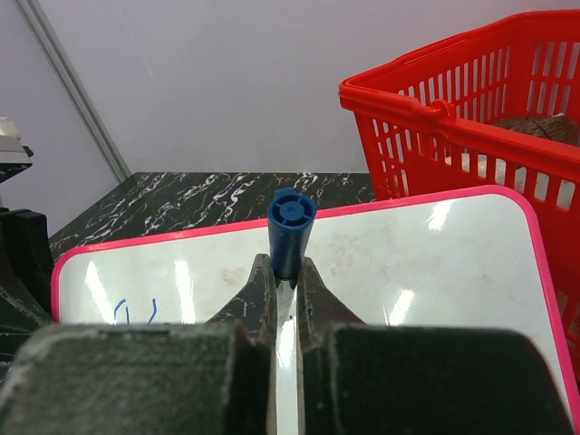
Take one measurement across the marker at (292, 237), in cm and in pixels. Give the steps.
Actual size ≈ 1.1 cm
Endpoints: (268, 231), (307, 242)
Size in pixels = √((307 − 268)² + (242 − 231)²) = 41 px
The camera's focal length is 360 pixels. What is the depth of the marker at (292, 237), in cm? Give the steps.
Distance = focal length × actual size ÷ size in pixels = 360 × 1.1 ÷ 41 = 9.7 cm
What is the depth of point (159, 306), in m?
0.26
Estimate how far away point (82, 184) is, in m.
0.86
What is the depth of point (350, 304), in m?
0.23
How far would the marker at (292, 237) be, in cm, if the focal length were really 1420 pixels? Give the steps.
Distance = focal length × actual size ÷ size in pixels = 1420 × 1.1 ÷ 41 = 38.1 cm
